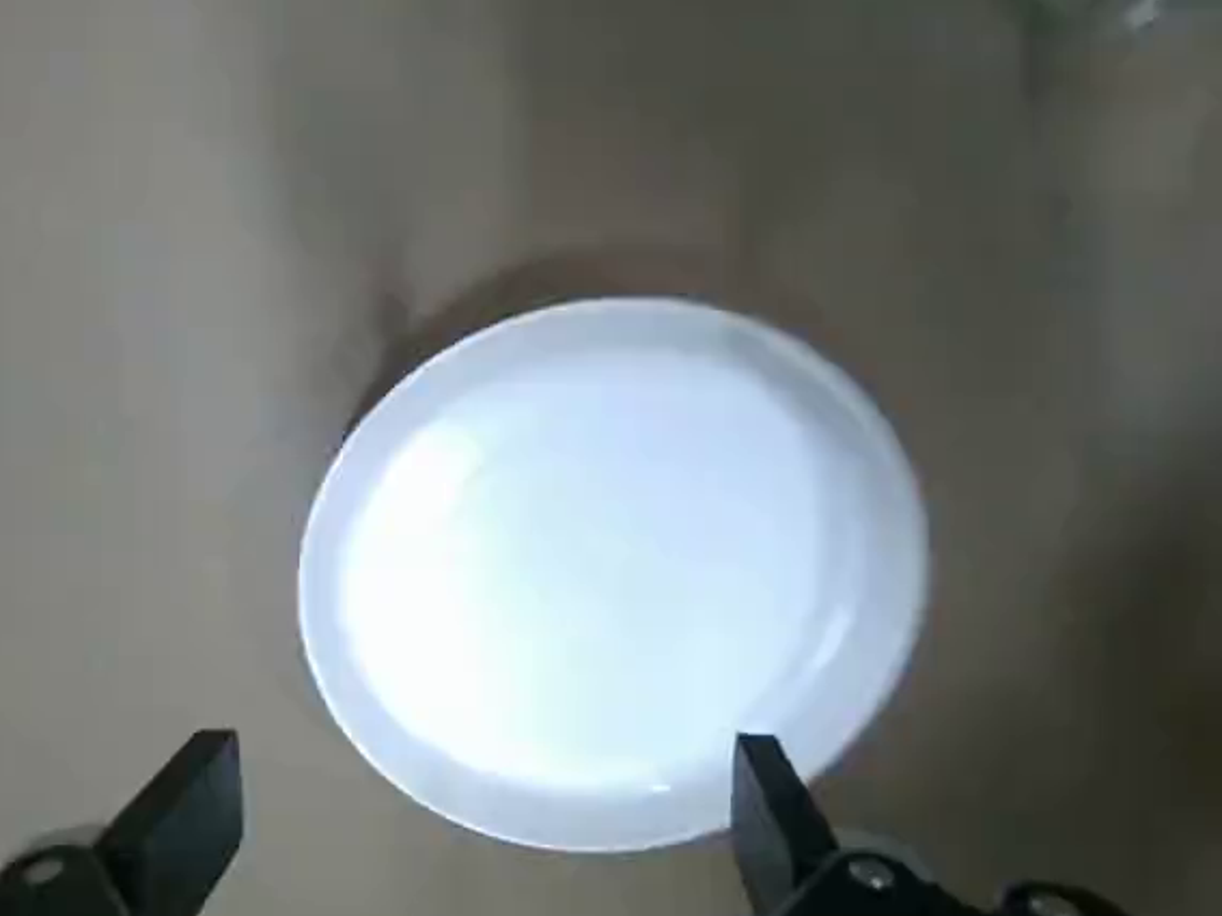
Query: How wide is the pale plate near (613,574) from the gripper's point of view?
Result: roughly 19.2 centimetres
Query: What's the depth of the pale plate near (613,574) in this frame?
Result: roughly 26.7 centimetres
